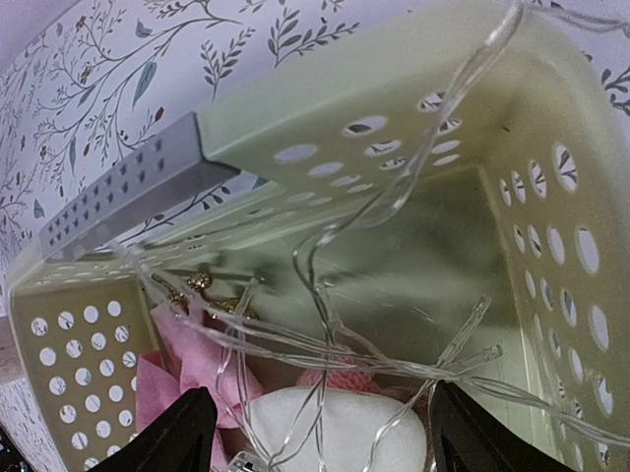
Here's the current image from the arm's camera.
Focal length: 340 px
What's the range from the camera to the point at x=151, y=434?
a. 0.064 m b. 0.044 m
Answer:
a
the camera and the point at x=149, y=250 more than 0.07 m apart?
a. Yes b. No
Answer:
a
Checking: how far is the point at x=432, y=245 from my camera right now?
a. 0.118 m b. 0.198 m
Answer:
a
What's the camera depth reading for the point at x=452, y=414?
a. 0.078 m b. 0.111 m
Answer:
a
